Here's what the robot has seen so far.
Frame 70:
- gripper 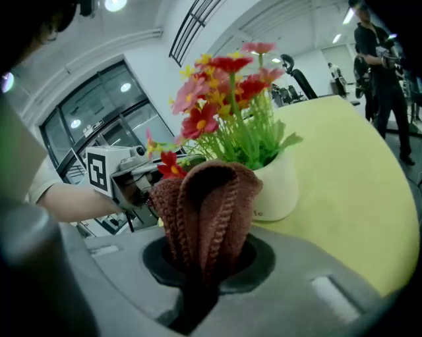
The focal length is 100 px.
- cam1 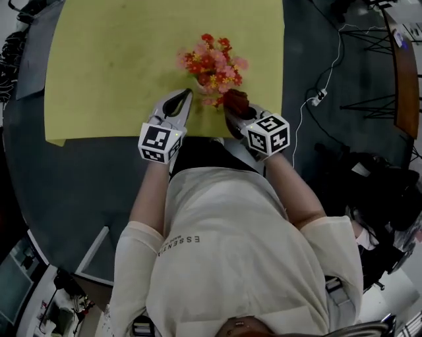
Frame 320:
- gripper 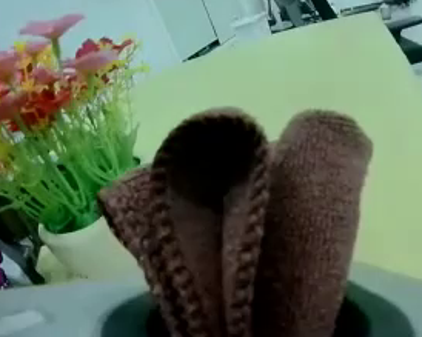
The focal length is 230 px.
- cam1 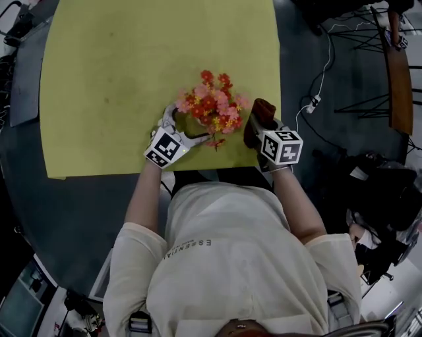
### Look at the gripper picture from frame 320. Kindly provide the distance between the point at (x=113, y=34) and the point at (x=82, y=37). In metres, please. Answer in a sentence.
The point at (x=82, y=37) lies at a distance from the point at (x=113, y=34) of about 0.47 metres.

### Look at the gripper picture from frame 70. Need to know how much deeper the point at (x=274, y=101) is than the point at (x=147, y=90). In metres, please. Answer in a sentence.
The front-to-back separation from the point at (x=147, y=90) back to the point at (x=274, y=101) is 1.63 metres.

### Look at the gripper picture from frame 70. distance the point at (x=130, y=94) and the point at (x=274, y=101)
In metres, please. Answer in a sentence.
The point at (x=130, y=94) and the point at (x=274, y=101) sit about 5.56 metres from each other.

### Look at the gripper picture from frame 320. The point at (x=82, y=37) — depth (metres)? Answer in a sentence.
The point at (x=82, y=37) lies at roughly 2.53 metres from the camera.

